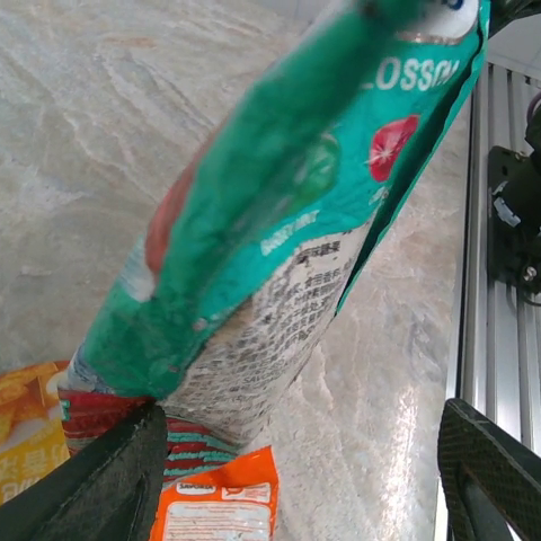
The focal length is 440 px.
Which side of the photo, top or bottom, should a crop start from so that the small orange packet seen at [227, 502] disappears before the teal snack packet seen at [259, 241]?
Bottom.

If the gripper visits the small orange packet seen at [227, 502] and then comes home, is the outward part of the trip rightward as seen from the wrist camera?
No.

